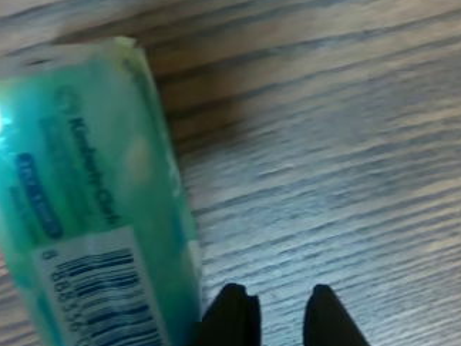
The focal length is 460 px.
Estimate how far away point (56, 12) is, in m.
0.110
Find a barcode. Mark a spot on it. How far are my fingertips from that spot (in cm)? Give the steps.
Where the fingertips would meet: pixel (267, 309), depth: about 9.5 cm
Barcode: pixel (97, 286), depth: about 8.1 cm
Ahead = object depth - fingertip depth = 8.1 - 9.5 = -1.4 cm
Right of the fingertips: about -3.0 cm
Down from the fingertips: about -0.9 cm
Straight-line distance = sqrt(ahead^2 + right^2 + down^2) = sqrt((-1.4)^2 + (-3.0)^2 + (-0.9)^2) = 3.4 cm
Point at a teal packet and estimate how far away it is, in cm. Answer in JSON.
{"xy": [57, 116], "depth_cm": 7.2}
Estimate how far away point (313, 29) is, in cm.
12.0
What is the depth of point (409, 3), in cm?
12.1
